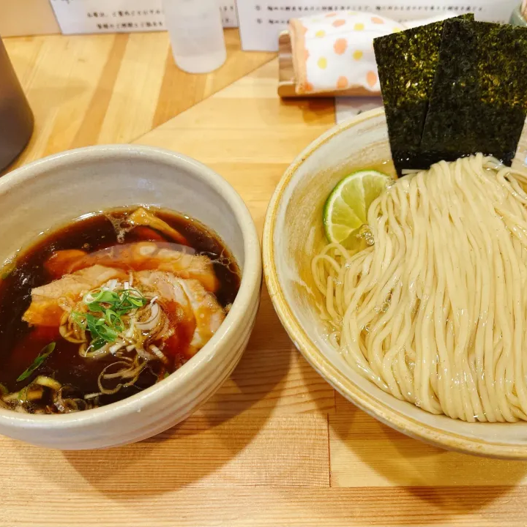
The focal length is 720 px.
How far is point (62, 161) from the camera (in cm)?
35.3
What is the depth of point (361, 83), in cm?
49.5
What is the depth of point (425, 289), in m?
0.37
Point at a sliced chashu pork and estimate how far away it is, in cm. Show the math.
Location: (142, 279)
Edge pixels: (32, 291), (218, 303)
Size in the image = sqrt((218 - 32)**2 + (303 - 291)**2) = 186 px
Physical size ~ 9.1 cm
Distance from the camera = focal length * physical size / size in the image = 720 * 9.1 / 186 = 35.2 cm
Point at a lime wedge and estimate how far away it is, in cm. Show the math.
Location: (352, 203)
Edge pixels: (326, 238), (376, 171)
Size in the image = sqrt((376 - 326)**2 + (238 - 171)**2) = 84 px
Physical size ~ 4.6 cm
Distance from the camera = focal length * physical size / size in the image = 720 * 4.6 / 84 = 39.4 cm
